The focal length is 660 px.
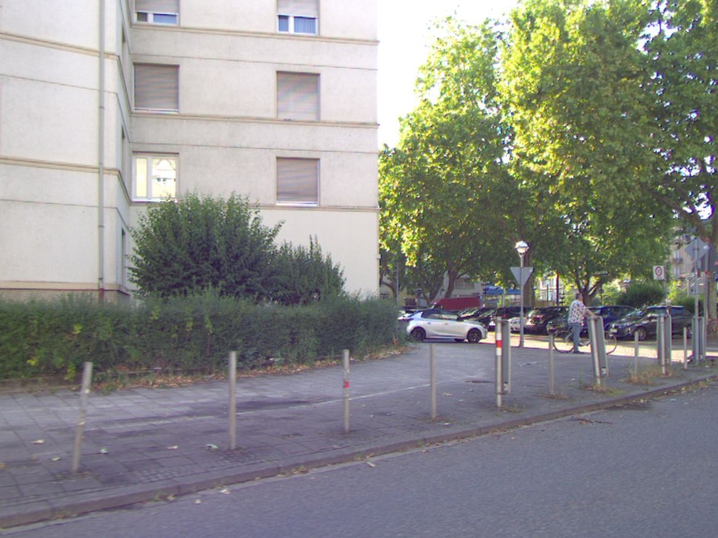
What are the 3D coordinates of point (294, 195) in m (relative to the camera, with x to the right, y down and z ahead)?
(-2.40, -2.58, 24.33)

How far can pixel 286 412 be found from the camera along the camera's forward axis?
8.10 m

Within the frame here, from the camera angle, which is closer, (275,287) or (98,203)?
(275,287)

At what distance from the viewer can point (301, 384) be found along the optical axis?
1094 centimetres

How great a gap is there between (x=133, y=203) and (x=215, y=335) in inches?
463

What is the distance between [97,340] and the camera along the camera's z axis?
1052 cm

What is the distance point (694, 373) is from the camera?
536 inches

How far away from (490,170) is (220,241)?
35.0 m

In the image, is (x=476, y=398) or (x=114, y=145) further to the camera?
(x=114, y=145)

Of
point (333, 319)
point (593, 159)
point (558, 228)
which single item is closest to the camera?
point (333, 319)

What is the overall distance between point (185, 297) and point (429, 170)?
36400 millimetres

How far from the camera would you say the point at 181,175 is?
23031mm

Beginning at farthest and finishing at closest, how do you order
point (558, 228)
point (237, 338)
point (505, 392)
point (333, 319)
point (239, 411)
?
point (558, 228) → point (333, 319) → point (237, 338) → point (505, 392) → point (239, 411)

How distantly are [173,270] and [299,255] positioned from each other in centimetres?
500

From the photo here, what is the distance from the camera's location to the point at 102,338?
34.8 ft

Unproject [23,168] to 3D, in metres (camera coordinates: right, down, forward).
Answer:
(-8.46, -2.46, 16.06)

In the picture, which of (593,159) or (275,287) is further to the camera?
(593,159)

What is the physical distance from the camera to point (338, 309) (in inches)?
616

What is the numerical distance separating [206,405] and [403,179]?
3764 cm

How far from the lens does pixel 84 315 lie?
10.4 metres

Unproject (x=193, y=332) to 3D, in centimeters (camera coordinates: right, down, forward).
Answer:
(-308, 113, 1204)

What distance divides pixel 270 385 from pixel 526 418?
421 cm

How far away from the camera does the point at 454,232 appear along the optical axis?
53.3 meters
